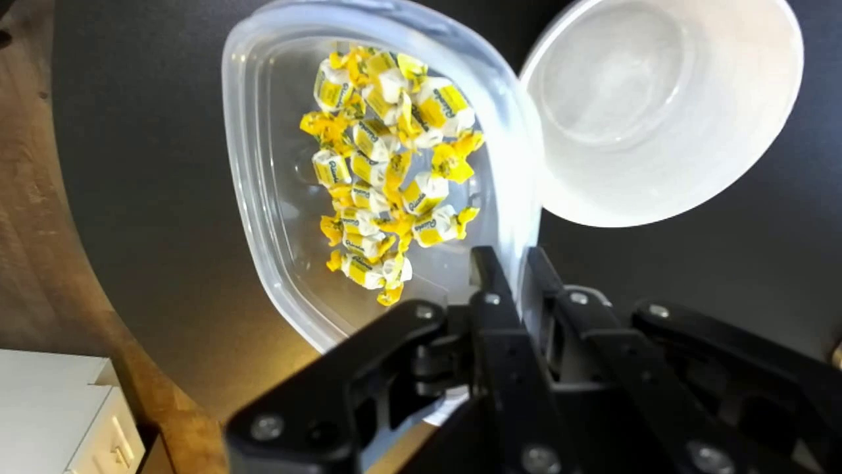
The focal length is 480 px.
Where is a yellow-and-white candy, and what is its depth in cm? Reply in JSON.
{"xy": [434, 188], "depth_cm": 18.4}
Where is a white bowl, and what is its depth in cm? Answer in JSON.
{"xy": [662, 78], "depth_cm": 33.9}
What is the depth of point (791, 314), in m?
0.505
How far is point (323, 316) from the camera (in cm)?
22.4
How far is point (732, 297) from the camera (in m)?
0.488
